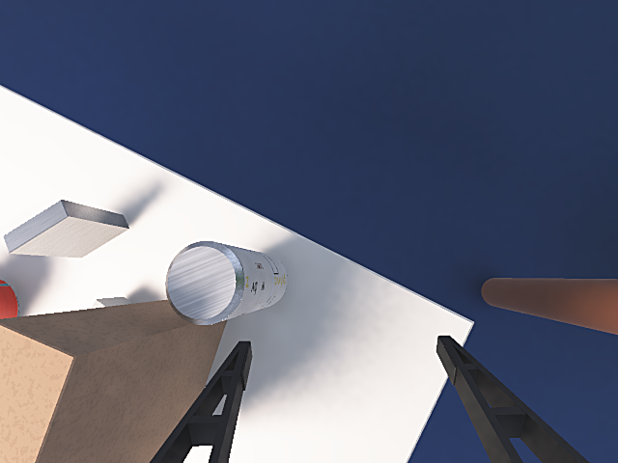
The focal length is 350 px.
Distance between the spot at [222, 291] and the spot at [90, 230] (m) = 0.203
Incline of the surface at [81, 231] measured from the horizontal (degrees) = 90
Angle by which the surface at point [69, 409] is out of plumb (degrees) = 0
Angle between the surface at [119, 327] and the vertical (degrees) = 0
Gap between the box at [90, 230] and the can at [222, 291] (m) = 0.130
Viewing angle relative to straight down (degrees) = 11
